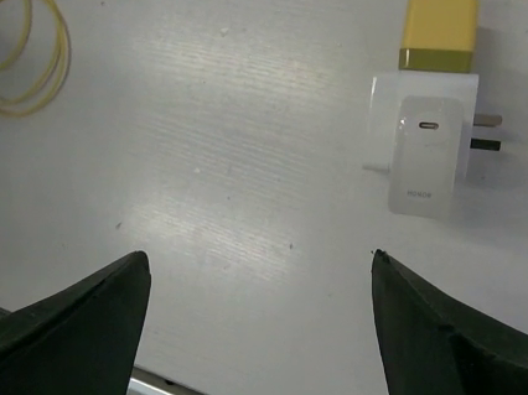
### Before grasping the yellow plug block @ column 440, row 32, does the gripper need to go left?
No

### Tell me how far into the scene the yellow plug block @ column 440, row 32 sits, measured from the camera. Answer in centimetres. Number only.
27.7

